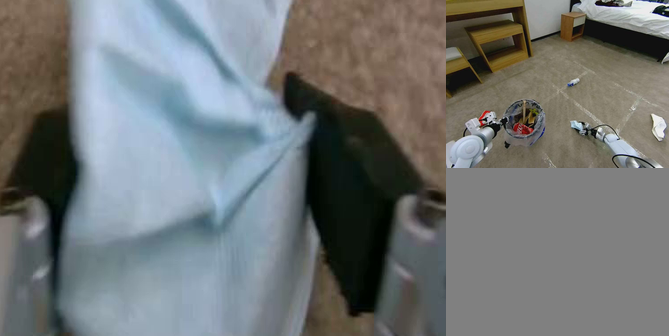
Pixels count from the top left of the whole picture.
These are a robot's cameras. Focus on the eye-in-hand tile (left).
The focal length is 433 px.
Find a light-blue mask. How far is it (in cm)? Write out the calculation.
Position in the image: (184, 147)
Edges: (71, 141), (310, 136)
Size in the image = √((310 - 71)² + (141 - 136)²) = 239 px
True size ≈ 6.1 cm
Distance from the camera = focal length × true size / size in the image = 433 × 6.1 / 239 = 11.1 cm
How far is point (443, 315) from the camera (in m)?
0.069
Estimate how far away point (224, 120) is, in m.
0.113
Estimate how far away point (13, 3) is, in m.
0.159
